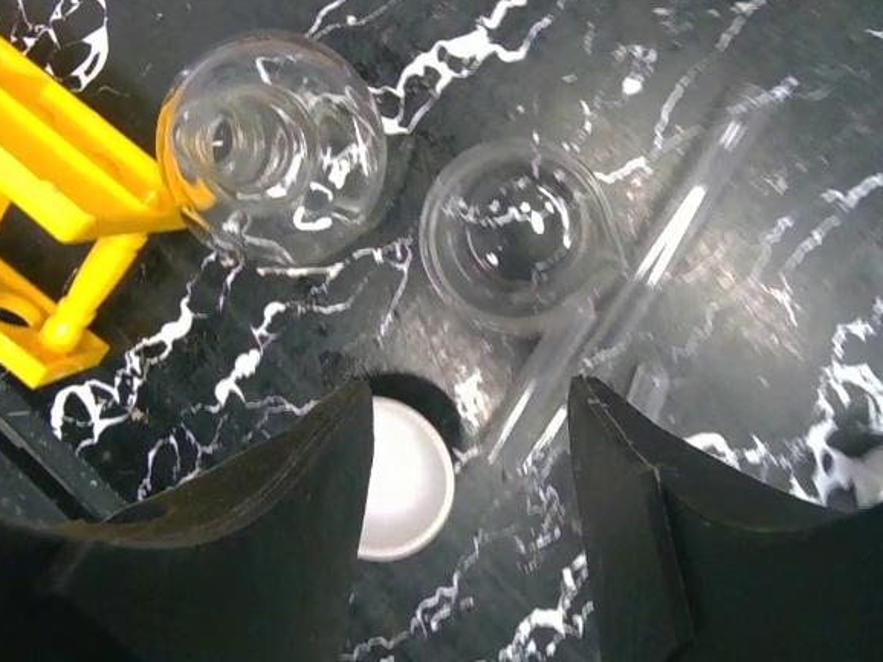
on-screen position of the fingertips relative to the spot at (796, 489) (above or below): Above
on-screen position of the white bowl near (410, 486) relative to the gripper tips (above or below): Below
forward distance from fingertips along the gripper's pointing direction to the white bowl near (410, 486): 0.029m
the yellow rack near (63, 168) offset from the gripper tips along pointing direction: 0.093m
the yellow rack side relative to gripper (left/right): Left
